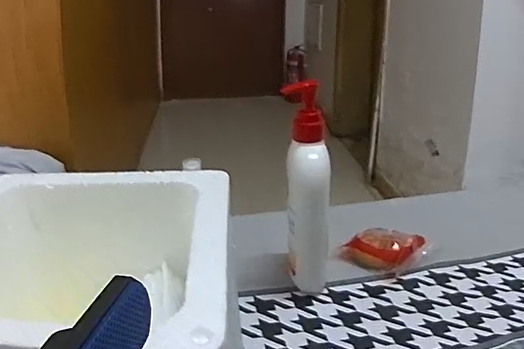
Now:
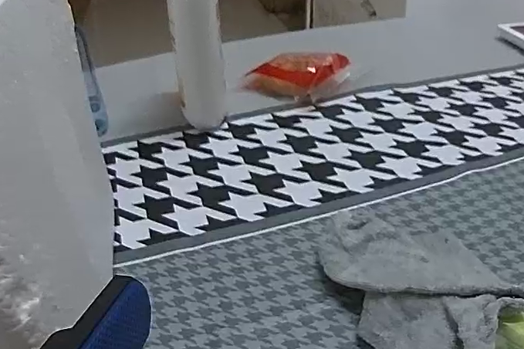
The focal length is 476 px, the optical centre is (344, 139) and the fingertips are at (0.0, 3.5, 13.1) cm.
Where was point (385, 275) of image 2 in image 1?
out of view
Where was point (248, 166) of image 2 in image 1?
[345, 328]
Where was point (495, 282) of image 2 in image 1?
out of view
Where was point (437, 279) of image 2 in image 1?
out of view
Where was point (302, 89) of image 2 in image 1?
[388, 266]
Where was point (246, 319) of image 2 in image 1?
out of view
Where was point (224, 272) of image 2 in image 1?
out of view
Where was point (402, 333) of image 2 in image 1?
out of view
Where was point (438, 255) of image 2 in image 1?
out of view
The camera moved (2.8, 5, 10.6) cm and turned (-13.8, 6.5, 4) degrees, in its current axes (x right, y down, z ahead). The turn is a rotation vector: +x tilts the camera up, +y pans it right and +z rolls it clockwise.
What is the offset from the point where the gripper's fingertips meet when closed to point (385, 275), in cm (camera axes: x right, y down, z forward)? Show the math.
Same point in image 1: out of view, so can't triangulate
Depth ≈ 21.1 cm
Right of the camera ≈ 1.8 cm
Down from the camera ≈ 6.2 cm
Offset = (right, down, depth) - fingertips = (1.8, 6.2, 21.1) - (0.0, 3.5, 13.1) = (1.8, 2.7, 8.0) cm
Between the fingers? no
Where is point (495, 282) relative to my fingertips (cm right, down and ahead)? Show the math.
Same point in image 1: out of view, so can't triangulate
Depth ≈ 19.9 cm
Right of the camera ≈ 6.7 cm
Down from the camera ≈ 6.4 cm
Offset = (right, down, depth) - fingertips = (6.7, 6.4, 19.9) - (0.0, 3.5, 13.1) = (6.7, 2.9, 6.8) cm
Between the fingers? no
